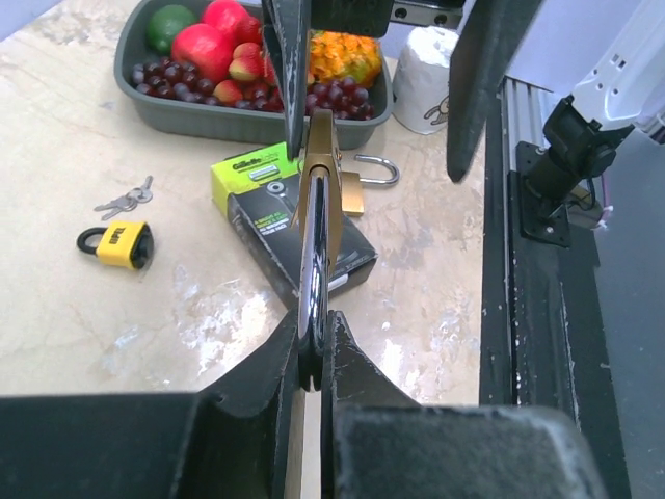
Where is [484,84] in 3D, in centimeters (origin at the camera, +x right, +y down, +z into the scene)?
(5.6, -6.4, 15.4)

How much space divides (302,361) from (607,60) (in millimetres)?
505

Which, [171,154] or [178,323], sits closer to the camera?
[178,323]

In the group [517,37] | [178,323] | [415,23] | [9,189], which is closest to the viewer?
[517,37]

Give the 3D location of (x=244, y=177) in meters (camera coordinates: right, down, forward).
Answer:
(-0.102, -0.081, 0.436)

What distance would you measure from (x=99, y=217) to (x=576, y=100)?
563mm

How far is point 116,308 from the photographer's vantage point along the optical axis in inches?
15.06

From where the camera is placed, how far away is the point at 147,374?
0.356 meters

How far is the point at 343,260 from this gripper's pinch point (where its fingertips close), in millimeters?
255

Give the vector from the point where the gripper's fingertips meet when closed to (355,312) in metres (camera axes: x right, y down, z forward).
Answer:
(0.026, 0.039, 0.284)

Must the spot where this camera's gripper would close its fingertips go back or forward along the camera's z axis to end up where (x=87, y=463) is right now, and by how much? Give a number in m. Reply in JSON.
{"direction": "back", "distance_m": 0.115}

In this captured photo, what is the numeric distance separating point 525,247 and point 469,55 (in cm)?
42.5

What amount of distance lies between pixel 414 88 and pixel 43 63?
0.508 meters

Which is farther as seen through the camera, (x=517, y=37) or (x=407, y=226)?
(x=407, y=226)

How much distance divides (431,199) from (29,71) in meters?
0.560

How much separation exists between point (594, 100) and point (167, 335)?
0.525m

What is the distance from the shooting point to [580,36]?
2.271ft

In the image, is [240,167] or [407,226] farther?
[407,226]

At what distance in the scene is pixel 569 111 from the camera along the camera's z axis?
1.613 feet

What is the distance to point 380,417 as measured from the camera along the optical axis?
40 mm

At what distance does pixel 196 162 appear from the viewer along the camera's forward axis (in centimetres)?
50.1

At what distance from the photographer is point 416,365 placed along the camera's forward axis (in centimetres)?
41.4

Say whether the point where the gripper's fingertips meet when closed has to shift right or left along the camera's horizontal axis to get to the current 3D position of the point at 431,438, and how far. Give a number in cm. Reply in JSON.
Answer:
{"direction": "right", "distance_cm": 1.6}

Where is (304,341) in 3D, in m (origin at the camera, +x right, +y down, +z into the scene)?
(-0.009, 0.023, 0.107)

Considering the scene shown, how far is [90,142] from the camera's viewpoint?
1.589 ft

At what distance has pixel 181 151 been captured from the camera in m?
0.507

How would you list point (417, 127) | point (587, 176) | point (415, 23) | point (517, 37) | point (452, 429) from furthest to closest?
point (417, 127) → point (587, 176) → point (415, 23) → point (517, 37) → point (452, 429)
